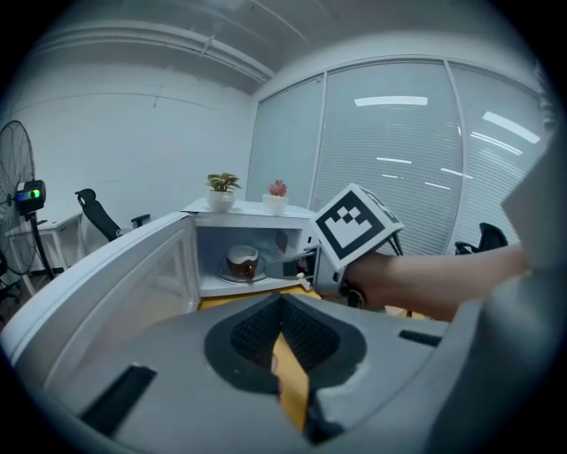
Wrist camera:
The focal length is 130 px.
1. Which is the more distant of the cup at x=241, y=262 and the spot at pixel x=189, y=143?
the spot at pixel x=189, y=143
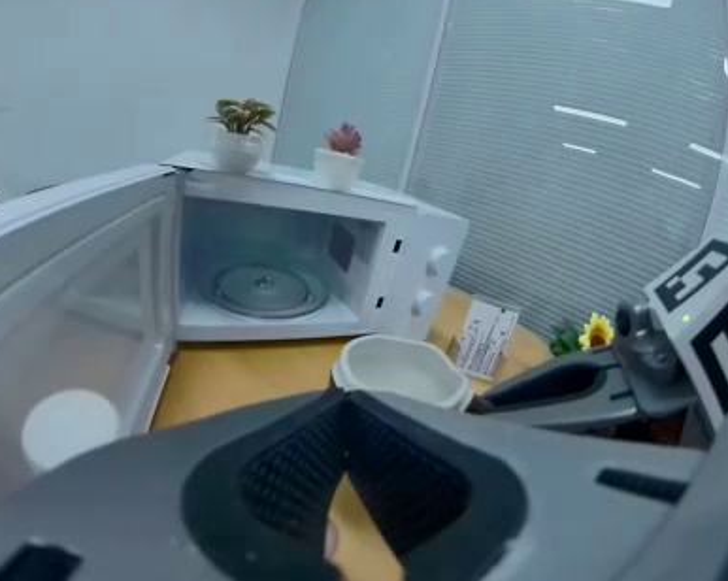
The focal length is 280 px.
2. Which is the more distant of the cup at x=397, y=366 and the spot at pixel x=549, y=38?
the spot at pixel x=549, y=38
